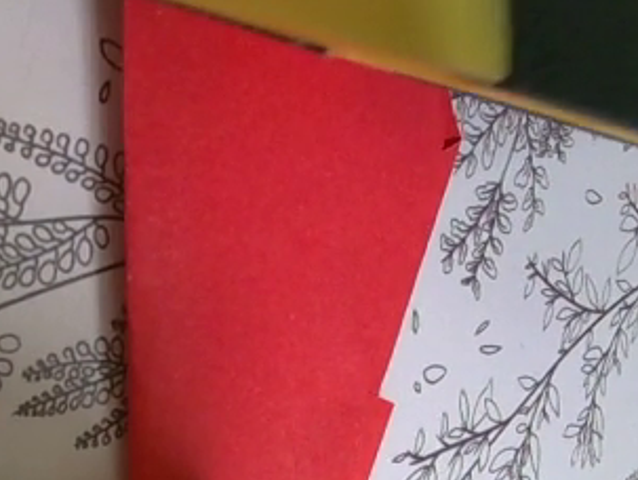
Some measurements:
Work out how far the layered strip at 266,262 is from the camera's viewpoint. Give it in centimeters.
9.8 cm

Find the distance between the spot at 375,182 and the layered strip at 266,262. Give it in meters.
0.021 m

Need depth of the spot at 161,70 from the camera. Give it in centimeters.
8.5 cm

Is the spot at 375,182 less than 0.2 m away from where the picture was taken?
yep

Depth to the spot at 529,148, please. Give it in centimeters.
13.8 cm

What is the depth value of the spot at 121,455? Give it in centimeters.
8.6 cm

